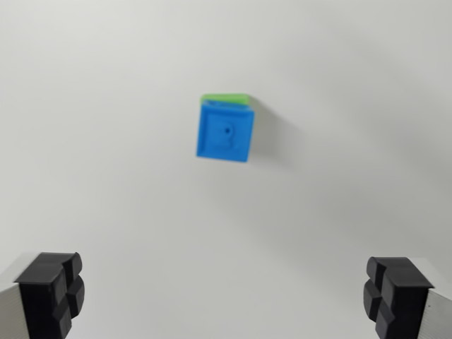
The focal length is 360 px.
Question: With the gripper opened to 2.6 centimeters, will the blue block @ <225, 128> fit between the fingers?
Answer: No

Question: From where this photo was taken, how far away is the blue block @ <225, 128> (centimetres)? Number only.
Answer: 35.9

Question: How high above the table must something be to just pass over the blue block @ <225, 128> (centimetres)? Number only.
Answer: 10.3

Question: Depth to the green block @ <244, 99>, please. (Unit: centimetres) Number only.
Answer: 40.0

